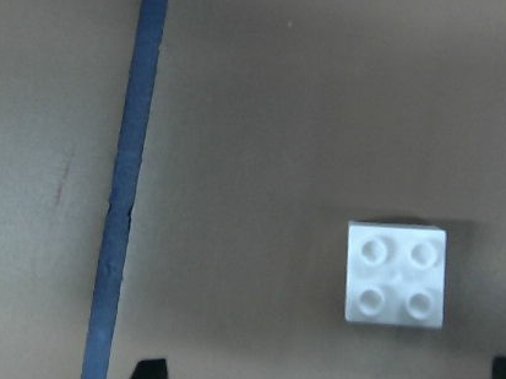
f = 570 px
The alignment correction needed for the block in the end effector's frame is 23mm to the right and 23mm up.
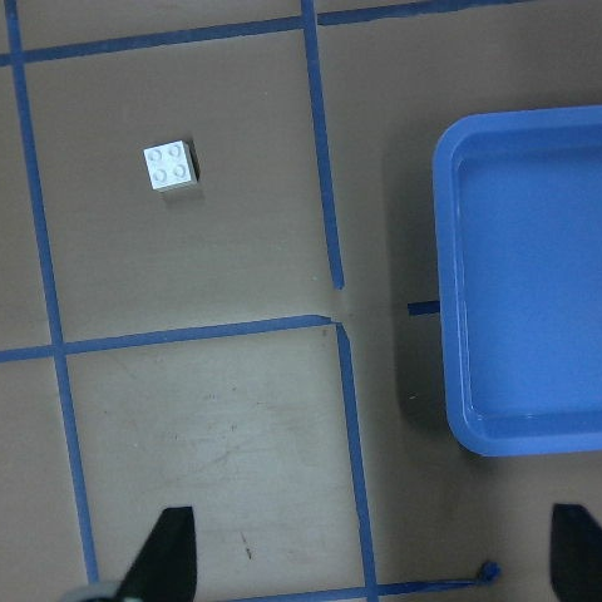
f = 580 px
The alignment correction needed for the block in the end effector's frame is 139mm to the left and 135mm up.
